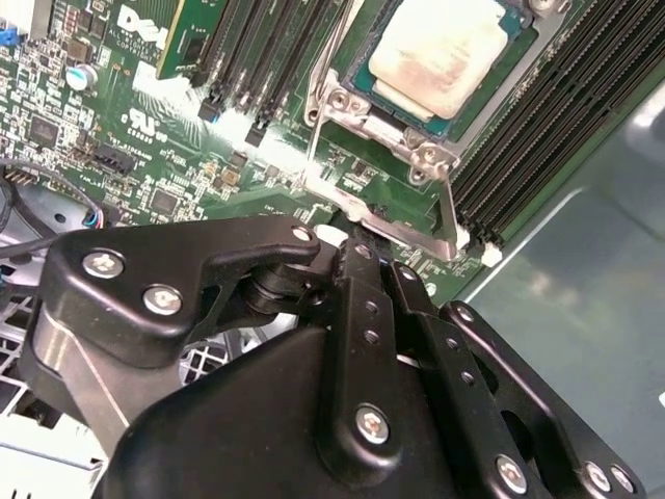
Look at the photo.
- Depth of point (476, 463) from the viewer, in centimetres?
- 6.5 cm
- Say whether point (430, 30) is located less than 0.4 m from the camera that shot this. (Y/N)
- Y
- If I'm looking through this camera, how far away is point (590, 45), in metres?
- 0.162 m
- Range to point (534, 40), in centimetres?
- 16.0 cm
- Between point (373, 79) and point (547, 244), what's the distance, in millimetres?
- 111 mm
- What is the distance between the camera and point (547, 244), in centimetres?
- 19.3 cm
